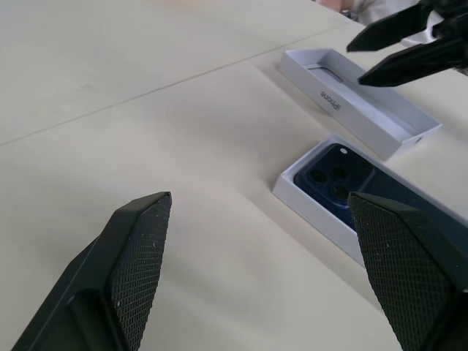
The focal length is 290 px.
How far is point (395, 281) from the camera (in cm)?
7.2
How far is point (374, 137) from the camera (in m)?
0.28
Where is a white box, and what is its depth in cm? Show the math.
Pixel: (387, 122)
Endpoints: (290, 50), (415, 143)
Apparent span = √((415 - 290)² + (143 - 50)²) = 156 px
Actual span ≈ 17.7 cm
Distance from the camera = focal length · actual span / apparent span = 290 · 17.7 / 156 = 32.9 cm
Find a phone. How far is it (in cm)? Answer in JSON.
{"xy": [338, 172], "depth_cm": 21.6}
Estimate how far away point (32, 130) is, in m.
0.20
